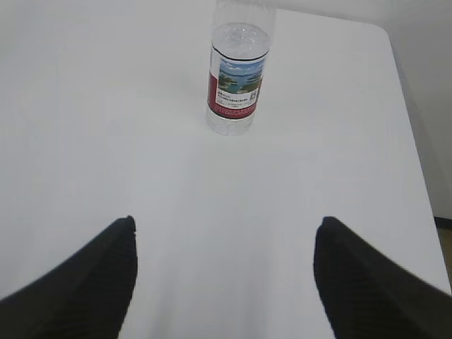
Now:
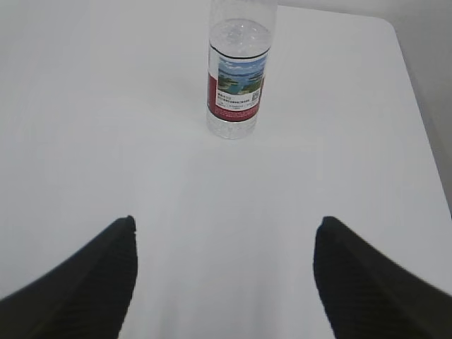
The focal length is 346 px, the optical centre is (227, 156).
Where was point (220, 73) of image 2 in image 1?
[221, 73]
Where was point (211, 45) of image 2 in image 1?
[213, 46]
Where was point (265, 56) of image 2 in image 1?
[263, 59]
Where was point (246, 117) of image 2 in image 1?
[243, 115]
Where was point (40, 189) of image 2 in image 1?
[46, 176]
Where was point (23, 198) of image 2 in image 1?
[30, 184]
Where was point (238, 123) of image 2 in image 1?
[236, 120]
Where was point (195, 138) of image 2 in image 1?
[194, 134]
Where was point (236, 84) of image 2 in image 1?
[236, 84]
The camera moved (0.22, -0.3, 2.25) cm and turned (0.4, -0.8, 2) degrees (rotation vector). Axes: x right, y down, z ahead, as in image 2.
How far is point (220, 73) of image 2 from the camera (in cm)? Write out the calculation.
Same point in image 1: (221, 73)
Lens distortion: small
Corrected for the turn = (221, 73) rotated by (-0.4, 0.8, -2) degrees = (223, 76)
Parallax in x = 223 - 220 = 3 px, too small to triangulate
Estimated depth ~ 34.5 cm
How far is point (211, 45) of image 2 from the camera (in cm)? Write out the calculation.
Same point in image 1: (213, 46)
Lens distortion: small
Corrected for the turn = (213, 46) rotated by (-0.4, 0.8, -2) degrees = (214, 49)
Parallax in y = 49 - 45 = 4 px, too small to triangulate
Estimated depth ~ 33.3 cm
